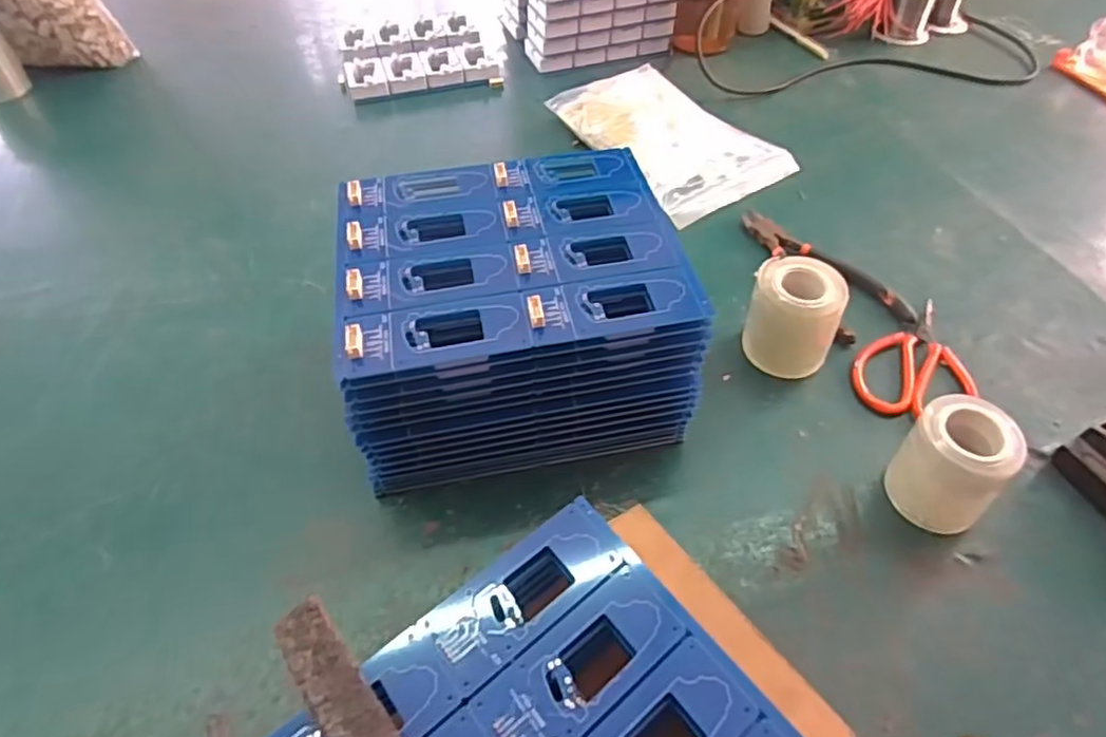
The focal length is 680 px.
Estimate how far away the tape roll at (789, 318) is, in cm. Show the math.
Endpoints: (809, 257), (780, 379)
Actual size ≈ 8.5 cm
Size in the image = sqrt((809 - 780)^2 + (379 - 257)^2) = 125 px
Distance from the camera = focal length * actual size / size in the image = 680 * 8.5 / 125 = 46.2 cm
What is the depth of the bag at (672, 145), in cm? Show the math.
Endpoints: (546, 101), (798, 171)
Actual size ≈ 25.3 cm
Size in the image = sqrt((798 - 546)^2 + (171 - 101)^2) = 262 px
Distance from the camera = focal length * actual size / size in the image = 680 * 25.3 / 262 = 65.7 cm
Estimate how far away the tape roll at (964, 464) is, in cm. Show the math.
Endpoints: (996, 406), (910, 523)
Actual size ≈ 8.2 cm
Size in the image = sqrt((996 - 910)^2 + (523 - 406)^2) = 145 px
Distance from the camera = focal length * actual size / size in the image = 680 * 8.2 / 145 = 38.5 cm
